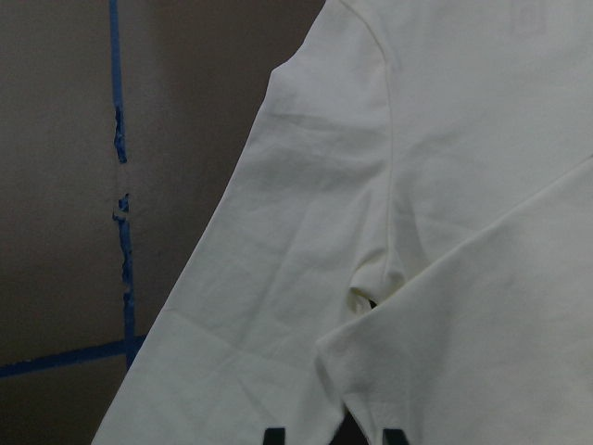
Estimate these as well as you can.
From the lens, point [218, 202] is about 30.9 centimetres away.
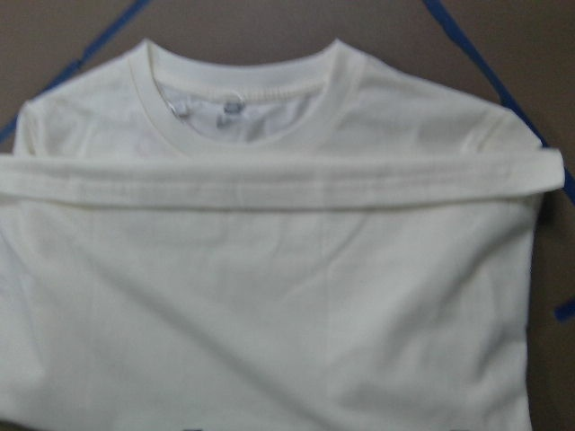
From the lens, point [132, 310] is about 36.7 centimetres away.
